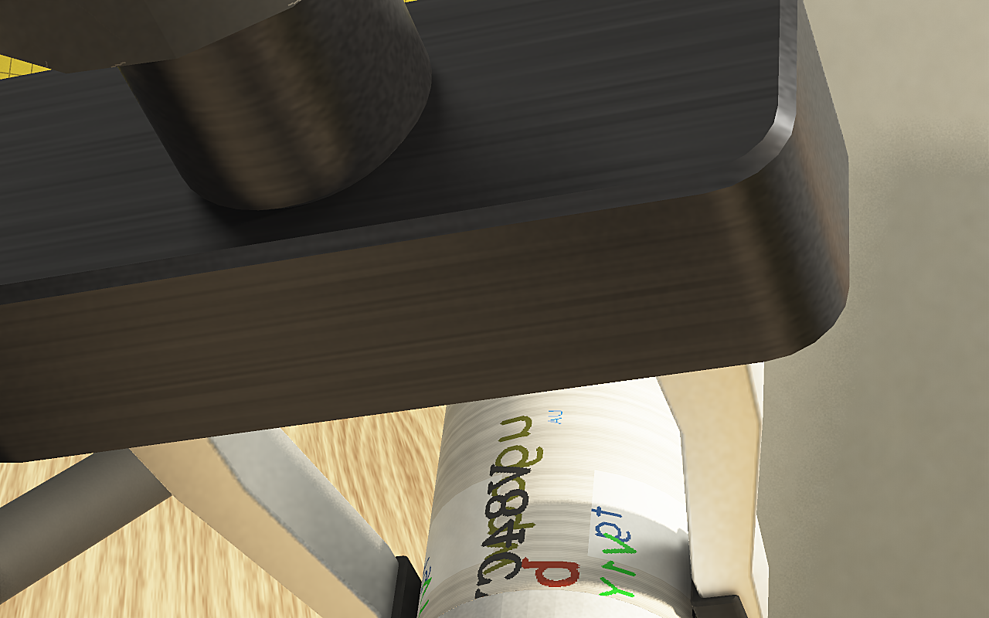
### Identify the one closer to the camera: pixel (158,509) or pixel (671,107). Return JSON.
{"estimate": "pixel (671,107)"}

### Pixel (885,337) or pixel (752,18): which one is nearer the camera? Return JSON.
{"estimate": "pixel (752,18)"}

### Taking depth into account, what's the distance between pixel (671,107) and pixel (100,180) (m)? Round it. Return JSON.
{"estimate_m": 0.10}

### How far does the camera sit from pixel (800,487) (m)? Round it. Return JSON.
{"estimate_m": 2.75}

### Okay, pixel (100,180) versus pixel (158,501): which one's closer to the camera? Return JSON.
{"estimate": "pixel (100,180)"}

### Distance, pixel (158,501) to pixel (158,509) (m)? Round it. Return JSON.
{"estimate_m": 0.31}

